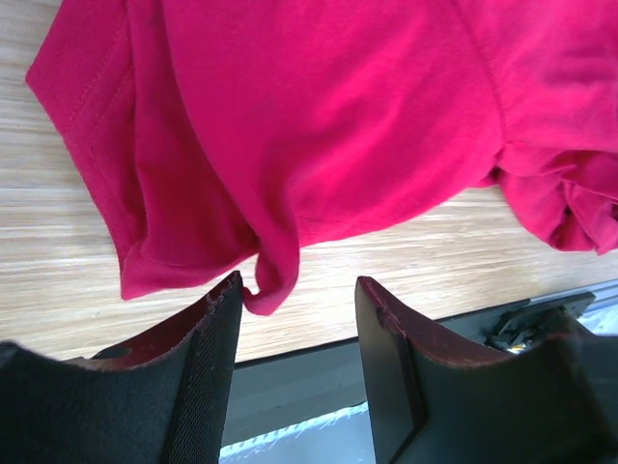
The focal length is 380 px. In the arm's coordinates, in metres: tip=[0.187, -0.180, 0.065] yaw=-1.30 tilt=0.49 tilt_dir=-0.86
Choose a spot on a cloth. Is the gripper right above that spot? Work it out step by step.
Cloth: at (237, 130)
Spot straight below the gripper: (288, 260)
Gap right in the picture ≈ -0.010 m
Gap up in the picture ≈ 0.051 m
Picture right, in the arm's axes = (cos(yaw), sin(yaw)) = (cos(-1.30), sin(-1.30)) = (0.267, -0.964)
Picture up, in the arm's axes = (-sin(yaw), cos(yaw)) = (0.964, 0.267)
Move = gap right × picture right + gap up × picture up = -0.010 × (0.267, -0.964) + 0.051 × (0.964, 0.267) = (0.046, 0.023) m
New position = tip + move = (0.187, -0.180) + (0.046, 0.023) = (0.233, -0.157) m
Length of the move = √(0.046² + 0.023²) = 0.051 m
Lined up (within 0.02 m)? 0.051 ≥ 0.02, so no
